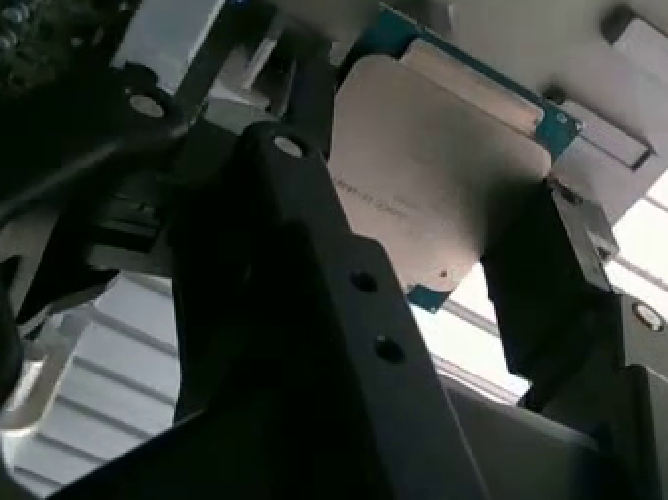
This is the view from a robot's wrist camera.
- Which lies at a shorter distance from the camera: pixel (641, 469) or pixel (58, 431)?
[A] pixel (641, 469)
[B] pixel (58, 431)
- [A] pixel (641, 469)
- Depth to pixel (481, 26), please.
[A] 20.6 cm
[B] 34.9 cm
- [B] 34.9 cm
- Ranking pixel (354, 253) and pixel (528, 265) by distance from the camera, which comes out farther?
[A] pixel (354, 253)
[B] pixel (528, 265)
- [B] pixel (528, 265)
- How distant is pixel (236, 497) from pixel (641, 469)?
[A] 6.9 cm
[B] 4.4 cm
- [B] 4.4 cm
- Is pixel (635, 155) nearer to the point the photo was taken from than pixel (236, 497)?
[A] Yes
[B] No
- [B] No
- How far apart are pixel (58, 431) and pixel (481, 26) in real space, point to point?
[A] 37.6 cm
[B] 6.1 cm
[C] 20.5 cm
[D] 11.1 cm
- [A] 37.6 cm
